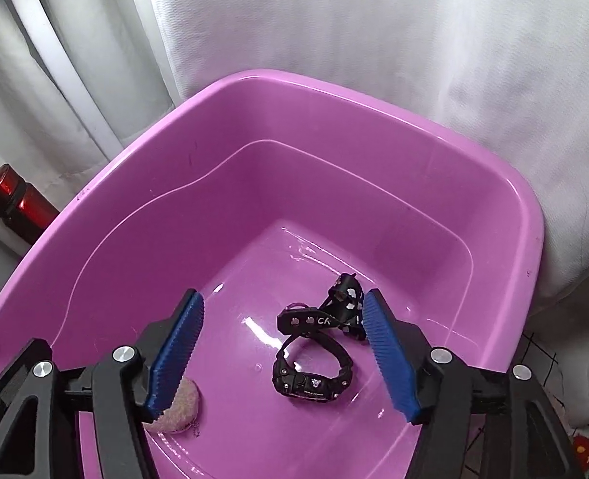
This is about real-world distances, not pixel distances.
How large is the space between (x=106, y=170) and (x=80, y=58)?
0.243 metres

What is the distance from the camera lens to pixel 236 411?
0.255 metres

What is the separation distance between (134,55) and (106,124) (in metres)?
0.109

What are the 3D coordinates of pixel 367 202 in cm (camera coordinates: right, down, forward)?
(6.0, -3.0, 23.5)

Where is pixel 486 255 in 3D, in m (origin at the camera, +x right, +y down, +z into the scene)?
(0.117, 0.011, 0.154)

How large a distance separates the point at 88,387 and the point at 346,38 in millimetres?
246

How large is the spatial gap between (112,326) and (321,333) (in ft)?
0.639

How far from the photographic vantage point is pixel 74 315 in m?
0.193

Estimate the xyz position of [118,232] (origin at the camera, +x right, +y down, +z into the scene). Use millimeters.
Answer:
(-136, -5, 201)

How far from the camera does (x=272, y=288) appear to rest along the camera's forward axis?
12.40 inches

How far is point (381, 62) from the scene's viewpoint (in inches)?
7.42

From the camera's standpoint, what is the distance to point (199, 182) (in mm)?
241

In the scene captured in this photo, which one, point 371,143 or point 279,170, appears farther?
point 279,170

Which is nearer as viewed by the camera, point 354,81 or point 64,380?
point 64,380

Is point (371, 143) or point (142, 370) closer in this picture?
point (142, 370)

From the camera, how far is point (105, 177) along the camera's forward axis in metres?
0.173

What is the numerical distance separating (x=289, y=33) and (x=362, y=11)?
59mm

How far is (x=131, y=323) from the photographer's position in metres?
0.251

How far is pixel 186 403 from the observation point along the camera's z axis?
9.09 inches

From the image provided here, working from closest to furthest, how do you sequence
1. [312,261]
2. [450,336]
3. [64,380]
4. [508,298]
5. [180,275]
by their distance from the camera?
[64,380] < [508,298] < [450,336] < [180,275] < [312,261]

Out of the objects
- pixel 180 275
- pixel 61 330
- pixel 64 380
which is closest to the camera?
pixel 64 380

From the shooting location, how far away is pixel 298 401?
25.4cm

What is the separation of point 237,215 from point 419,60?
222 mm
